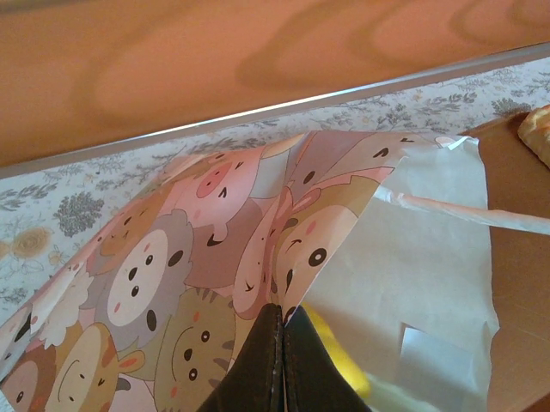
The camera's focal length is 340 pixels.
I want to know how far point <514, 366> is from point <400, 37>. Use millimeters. approximately 443 millimeters
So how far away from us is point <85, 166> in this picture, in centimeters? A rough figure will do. approximately 44 centimeters
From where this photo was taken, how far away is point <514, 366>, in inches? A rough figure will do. approximately 12 inches
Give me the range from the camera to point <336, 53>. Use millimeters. approximately 487 millimeters
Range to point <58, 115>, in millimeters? approximately 437 millimeters
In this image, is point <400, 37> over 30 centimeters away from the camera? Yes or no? yes
